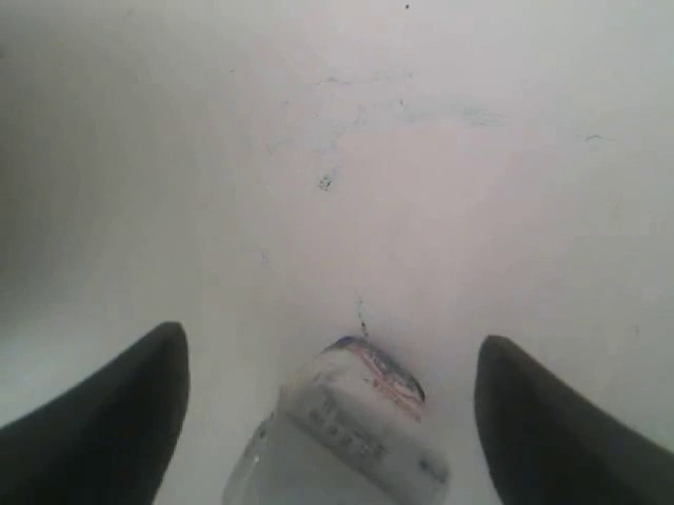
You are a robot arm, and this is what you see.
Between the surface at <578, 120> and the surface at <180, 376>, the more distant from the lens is the surface at <578, 120>.
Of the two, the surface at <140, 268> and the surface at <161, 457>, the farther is the surface at <140, 268>.
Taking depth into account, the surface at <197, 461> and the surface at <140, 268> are 0.090m apart.
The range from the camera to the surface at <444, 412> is 0.223m.
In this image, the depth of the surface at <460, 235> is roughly 0.234m.
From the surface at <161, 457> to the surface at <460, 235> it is 0.164m.
